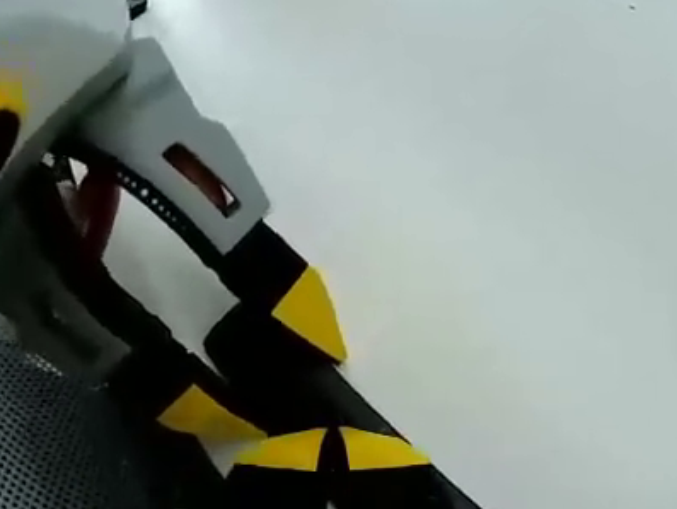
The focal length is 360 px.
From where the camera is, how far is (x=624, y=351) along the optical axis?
0.13m

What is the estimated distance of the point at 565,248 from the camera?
0.15m

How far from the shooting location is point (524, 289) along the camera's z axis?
5.86 inches

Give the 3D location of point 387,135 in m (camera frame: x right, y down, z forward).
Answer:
(0.028, -0.068, 0.197)

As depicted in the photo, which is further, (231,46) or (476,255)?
(231,46)

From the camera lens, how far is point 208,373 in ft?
0.40

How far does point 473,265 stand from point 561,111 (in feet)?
0.44

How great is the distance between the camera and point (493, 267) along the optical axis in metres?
0.16

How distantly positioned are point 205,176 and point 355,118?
13.5 cm

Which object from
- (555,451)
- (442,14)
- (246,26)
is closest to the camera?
(555,451)

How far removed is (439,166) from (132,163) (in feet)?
0.49

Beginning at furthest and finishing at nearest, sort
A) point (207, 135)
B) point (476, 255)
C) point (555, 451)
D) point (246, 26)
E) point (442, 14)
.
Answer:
point (246, 26)
point (442, 14)
point (476, 255)
point (555, 451)
point (207, 135)

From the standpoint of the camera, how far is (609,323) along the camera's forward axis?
0.13 meters

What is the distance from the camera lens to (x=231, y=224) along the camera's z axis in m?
0.10

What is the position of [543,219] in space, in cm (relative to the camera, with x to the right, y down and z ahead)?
(10.4, -1.9, 16.1)

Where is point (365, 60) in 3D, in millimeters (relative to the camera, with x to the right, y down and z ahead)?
(20, -139, 231)

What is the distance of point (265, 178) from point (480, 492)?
189 mm

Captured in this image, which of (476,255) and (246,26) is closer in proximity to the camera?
(476,255)

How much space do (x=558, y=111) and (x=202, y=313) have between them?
0.798 ft

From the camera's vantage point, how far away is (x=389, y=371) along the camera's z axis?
0.14 m

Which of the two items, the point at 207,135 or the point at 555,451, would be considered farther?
the point at 555,451

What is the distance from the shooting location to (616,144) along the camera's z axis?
0.570 ft

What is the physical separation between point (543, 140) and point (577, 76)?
0.09 m
